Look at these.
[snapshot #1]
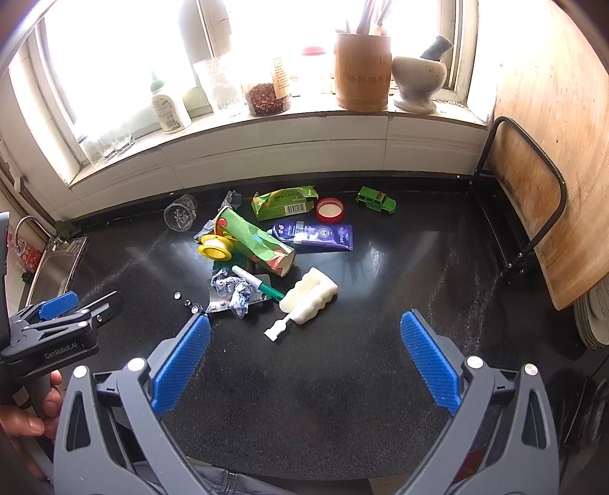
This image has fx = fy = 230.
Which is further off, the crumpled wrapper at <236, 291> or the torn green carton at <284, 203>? torn green carton
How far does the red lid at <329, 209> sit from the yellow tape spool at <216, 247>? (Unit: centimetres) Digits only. 21.5
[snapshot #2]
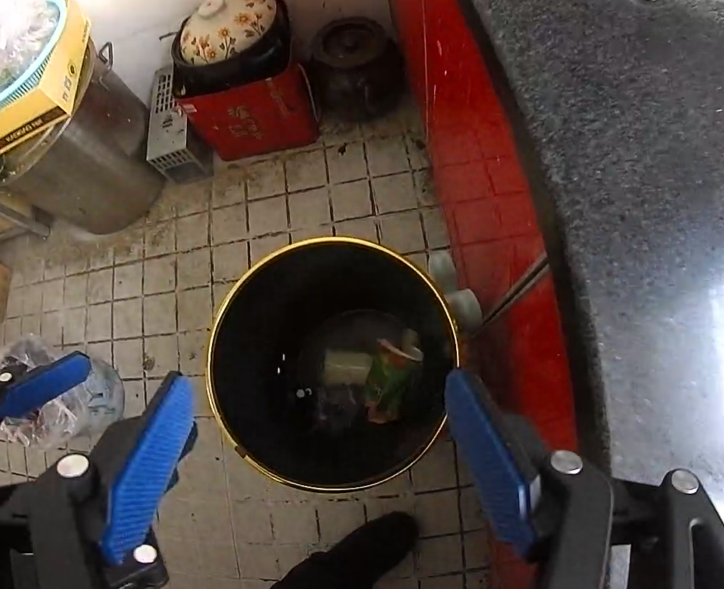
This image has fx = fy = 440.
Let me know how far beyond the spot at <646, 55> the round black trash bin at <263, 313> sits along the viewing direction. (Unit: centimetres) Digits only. 34.8
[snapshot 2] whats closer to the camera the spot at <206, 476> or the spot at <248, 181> spot at <206, 476>
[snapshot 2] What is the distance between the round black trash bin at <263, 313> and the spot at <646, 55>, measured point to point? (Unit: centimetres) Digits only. 43.7
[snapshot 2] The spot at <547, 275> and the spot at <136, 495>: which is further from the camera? spot at <547, 275>
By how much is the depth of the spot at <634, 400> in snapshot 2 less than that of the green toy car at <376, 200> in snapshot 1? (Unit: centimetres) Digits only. 30.2
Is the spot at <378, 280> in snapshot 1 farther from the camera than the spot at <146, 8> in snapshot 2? No
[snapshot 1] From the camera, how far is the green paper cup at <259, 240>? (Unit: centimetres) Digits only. 34.4
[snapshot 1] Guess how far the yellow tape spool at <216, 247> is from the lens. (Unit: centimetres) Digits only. 33.7
